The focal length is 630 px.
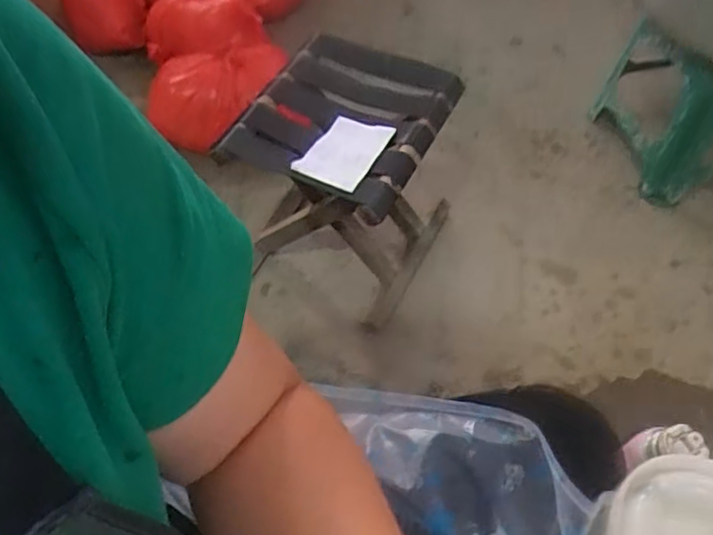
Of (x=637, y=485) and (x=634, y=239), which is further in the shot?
(x=634, y=239)

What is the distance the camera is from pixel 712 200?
1.206 meters

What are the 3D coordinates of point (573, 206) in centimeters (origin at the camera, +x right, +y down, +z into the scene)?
(42.4, -11.9, 122.7)

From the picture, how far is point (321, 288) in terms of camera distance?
3.575 feet

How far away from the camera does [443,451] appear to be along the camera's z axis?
1.427ft

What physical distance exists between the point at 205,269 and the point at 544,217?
107.3cm

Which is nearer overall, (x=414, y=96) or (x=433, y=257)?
(x=414, y=96)

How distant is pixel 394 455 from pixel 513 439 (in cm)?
8.3

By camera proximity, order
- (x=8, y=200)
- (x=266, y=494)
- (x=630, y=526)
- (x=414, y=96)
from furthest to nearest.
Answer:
1. (x=414, y=96)
2. (x=630, y=526)
3. (x=266, y=494)
4. (x=8, y=200)

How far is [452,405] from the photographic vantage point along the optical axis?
46.3 cm

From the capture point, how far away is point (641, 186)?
1.173m

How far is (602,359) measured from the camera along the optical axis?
98.0 cm

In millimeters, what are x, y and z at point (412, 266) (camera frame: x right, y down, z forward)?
(100, -3, 1119)

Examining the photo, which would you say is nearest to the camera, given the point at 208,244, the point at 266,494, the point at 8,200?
the point at 8,200

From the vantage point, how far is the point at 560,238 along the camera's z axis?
1.250 m

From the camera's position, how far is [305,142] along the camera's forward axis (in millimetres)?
897

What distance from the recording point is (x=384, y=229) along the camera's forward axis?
1.112 meters

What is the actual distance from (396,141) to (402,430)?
19.94 inches

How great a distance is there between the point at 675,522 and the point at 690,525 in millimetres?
11

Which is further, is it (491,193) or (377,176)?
(491,193)

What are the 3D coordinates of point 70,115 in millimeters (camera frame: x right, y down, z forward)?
(-88, -47, 193)

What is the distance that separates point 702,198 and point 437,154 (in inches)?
20.04

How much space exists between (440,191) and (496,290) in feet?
1.002
